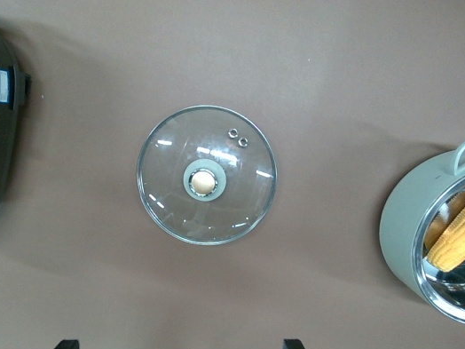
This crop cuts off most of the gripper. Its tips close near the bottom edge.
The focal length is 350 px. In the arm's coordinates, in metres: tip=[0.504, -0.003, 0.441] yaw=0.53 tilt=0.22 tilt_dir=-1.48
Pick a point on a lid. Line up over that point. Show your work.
Lid: at (206, 173)
Going straight down, the gripper lands at: (221, 181)
Offset right in the image ≈ -0.023 m
Offset up in the image ≈ 0.016 m
Image right, in the arm's axes = (cos(yaw), sin(yaw)) = (cos(0.53), sin(0.53)) = (0.863, 0.506)
Image up, in the arm's axes = (-sin(yaw), cos(yaw)) = (-0.506, 0.863)
Move = offset right × image right + offset up × image up = -0.023 × (0.863, 0.506) + 0.016 × (-0.506, 0.863) = (-0.028, 0.002) m
Target = tip + move = (0.504, -0.003) + (-0.028, 0.002) = (0.476, -0.001) m
Length of the move = √((-0.028)² + 0.002²) = 0.028 m
Lined up already (within 0.02 m)? 0.028 ≥ 0.02, so no
